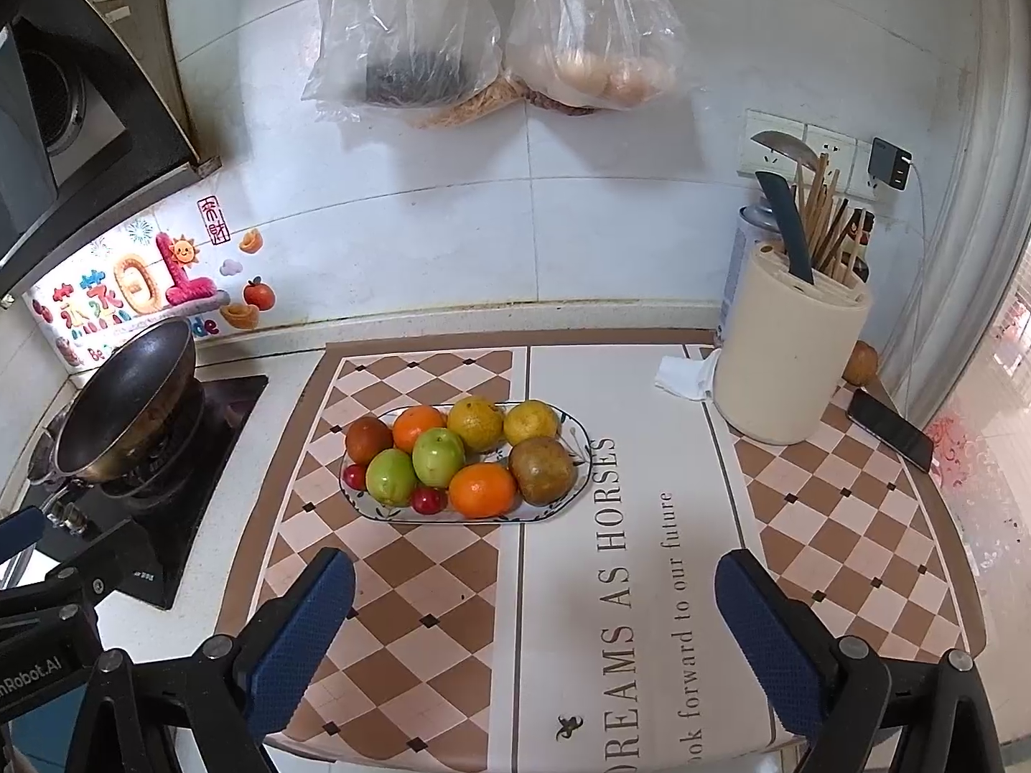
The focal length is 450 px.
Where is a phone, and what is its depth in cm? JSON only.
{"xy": [869, 413], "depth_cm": 49.6}
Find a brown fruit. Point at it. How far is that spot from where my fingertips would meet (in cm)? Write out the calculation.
Where the fingertips would meet: at (537, 548), depth ≈ 12.9 cm
Brown fruit: at (542, 468), depth ≈ 40.9 cm
Forward = object depth - fingertip depth = 40.9 - 12.9 = 28.0 cm
Right of the fingertips ≈ 0.7 cm
Down from the fingertips ≈ 0.3 cm
Distance = √(forward² + right² + down²) = √(28.0² + 0.7² + 0.3²) = 28.0 cm
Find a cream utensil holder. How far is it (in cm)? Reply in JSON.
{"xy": [789, 341], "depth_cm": 38.6}
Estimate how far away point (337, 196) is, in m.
0.49
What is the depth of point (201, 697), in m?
0.05
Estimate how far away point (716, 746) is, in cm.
27.8
